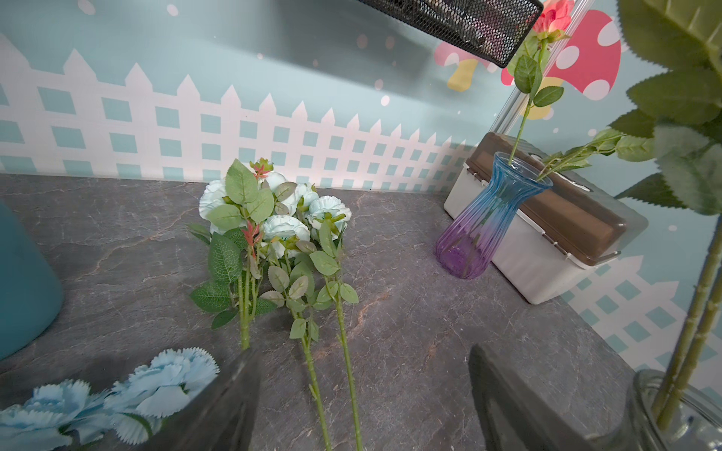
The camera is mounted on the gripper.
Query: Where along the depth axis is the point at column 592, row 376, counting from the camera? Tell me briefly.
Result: The distance from the camera to the point at column 592, row 376 is 44.0 cm.
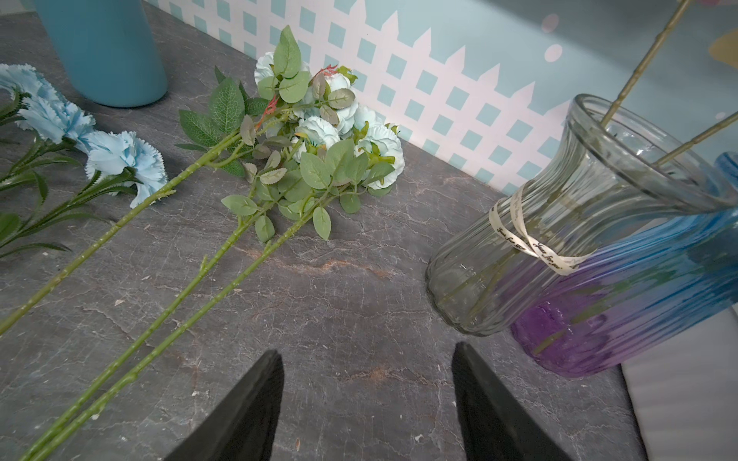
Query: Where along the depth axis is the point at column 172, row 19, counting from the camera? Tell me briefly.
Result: The distance from the camera to the point at column 172, row 19 is 50.8 cm.
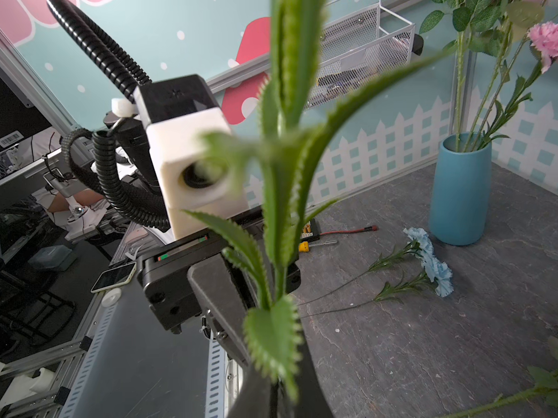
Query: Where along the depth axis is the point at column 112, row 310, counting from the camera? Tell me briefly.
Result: The distance from the camera to the point at column 112, row 310 is 72.0 cm.
